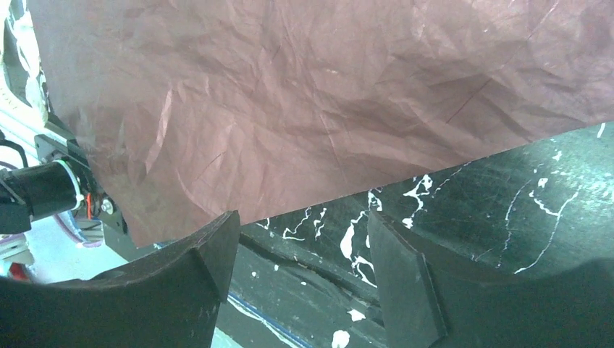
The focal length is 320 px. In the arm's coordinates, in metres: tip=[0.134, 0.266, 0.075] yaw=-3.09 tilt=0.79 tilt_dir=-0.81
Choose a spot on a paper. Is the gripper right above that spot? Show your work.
Paper: at (258, 106)
Spot straight below the gripper: (345, 181)
Offset right in the picture ≈ -0.065 m
Offset up in the picture ≈ 0.042 m
Picture right, in the arm's axes = (cos(yaw), sin(yaw)) = (cos(-3.09), sin(-3.09)) = (-0.999, -0.052)
Picture up, in the arm's axes = (-sin(yaw), cos(yaw)) = (0.052, -0.999)
Move = offset right × picture right + offset up × picture up = -0.065 × (-0.999, -0.052) + 0.042 × (0.052, -0.999) = (0.067, -0.039) m
Target = tip + move = (0.134, 0.266) + (0.067, -0.039) = (0.201, 0.227) m
Distance to move = √(0.067² + (-0.039)²) = 0.078 m
Lined up (within 0.02 m)? 0.078 ≥ 0.02, so no
